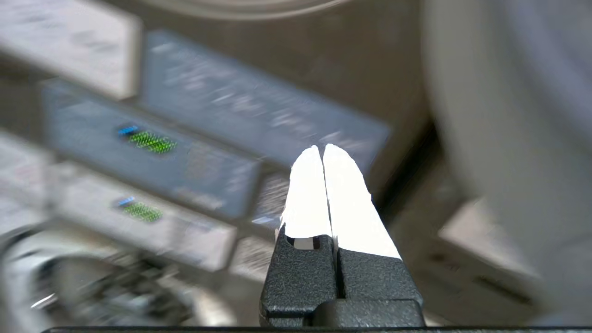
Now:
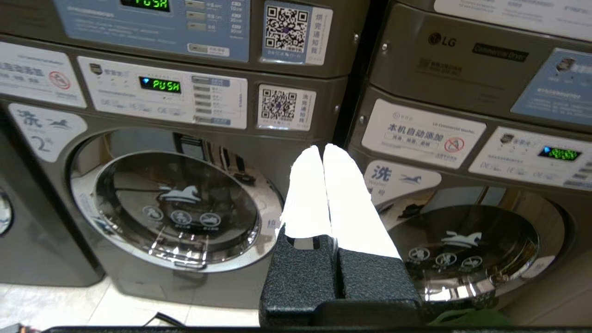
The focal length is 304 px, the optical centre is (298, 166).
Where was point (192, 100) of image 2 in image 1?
[164, 233]
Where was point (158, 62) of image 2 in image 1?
[143, 193]
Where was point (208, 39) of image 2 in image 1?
[200, 189]
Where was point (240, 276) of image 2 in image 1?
out of view
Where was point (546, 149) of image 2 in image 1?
out of view
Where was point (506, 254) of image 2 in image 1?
out of view
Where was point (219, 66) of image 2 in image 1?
[205, 214]
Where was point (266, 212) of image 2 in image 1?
out of view
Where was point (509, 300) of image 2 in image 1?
out of view
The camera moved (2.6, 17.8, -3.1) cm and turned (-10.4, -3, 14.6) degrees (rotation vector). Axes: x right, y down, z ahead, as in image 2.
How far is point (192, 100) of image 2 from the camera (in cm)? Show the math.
In image 1: (164, 233)
Lens distortion: small
With the camera's turn undone = (164, 233) rotated by (10.4, 3, -14.6) degrees = (199, 204)
Disparity in y = 204 − 100 = 104 px
Pixels from centre = 204 − 166 = 38 px
Depth = (focal length × move down − pixels from centre × move ahead) ÷ disparity = (304 × 17.8 − 38 × (-3.1)) ÷ 104 = (5411.2 − (-117.8)) ÷ 104 = 5529 ÷ 104 = 53.2 cm
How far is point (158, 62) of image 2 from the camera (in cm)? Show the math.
In image 1: (143, 193)
Lens distortion: small
With the camera's turn undone = (143, 193) rotated by (10.4, 3, -14.6) degrees = (168, 173)
Disparity in y = 173 − 62 = 111 px
Pixels from centre = 173 − 166 = 7 px
Depth = (focal length × move down − pixels from centre × move ahead) ÷ disparity = (304 × 17.8 − 7 × (-3.1)) ÷ 111 = (5411.2 − (-21.7)) ÷ 111 = 5432.9 ÷ 111 = 48.9 cm
